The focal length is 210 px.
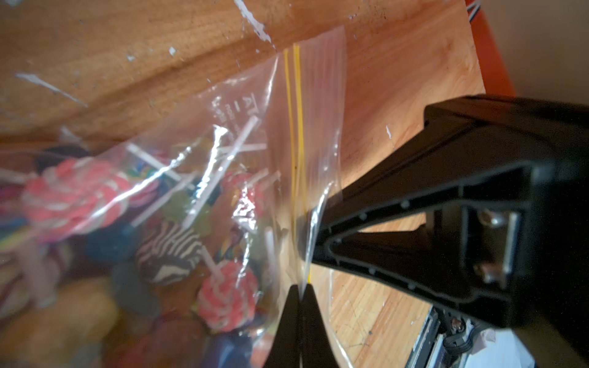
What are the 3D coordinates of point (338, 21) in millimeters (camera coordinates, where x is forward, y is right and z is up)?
(159, 31, 113)

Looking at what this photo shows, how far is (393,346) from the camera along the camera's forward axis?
186 mm

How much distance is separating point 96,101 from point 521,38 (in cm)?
16.9

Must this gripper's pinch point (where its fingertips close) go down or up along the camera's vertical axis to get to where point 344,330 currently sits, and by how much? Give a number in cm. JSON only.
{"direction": "down", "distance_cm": 5.6}

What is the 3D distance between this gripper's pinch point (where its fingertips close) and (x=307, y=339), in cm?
3.1

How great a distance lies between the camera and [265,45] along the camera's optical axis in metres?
0.124

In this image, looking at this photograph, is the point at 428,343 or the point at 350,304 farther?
the point at 428,343

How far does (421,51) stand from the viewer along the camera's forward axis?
0.231 metres

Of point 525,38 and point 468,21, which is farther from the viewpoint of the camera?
point 468,21

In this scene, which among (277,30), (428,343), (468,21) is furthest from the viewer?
(468,21)

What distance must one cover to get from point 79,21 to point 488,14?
0.166 m

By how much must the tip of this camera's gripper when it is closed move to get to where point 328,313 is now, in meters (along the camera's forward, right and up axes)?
(0.050, 0.021, -0.039)

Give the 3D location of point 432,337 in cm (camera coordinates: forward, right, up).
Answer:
(22.5, 14.6, -16.3)

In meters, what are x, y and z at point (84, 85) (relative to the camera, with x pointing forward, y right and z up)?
(0.080, -0.083, 0.034)

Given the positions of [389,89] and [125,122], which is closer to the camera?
[125,122]

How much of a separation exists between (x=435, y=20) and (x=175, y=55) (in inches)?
11.88

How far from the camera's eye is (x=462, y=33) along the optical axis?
0.301 metres

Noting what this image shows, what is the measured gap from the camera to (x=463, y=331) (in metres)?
0.236

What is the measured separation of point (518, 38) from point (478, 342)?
13.71 inches

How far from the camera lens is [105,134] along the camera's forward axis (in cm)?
8.3

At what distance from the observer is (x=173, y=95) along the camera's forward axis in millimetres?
96

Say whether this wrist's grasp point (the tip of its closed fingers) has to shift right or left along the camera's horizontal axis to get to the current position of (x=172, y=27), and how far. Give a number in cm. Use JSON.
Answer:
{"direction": "left", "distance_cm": 5.9}

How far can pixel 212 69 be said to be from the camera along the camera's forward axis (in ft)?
0.349

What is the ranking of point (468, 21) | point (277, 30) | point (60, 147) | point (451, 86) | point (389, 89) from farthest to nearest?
point (468, 21) > point (451, 86) > point (389, 89) > point (277, 30) > point (60, 147)

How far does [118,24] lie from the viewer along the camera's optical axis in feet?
0.282

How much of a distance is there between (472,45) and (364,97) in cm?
29.7
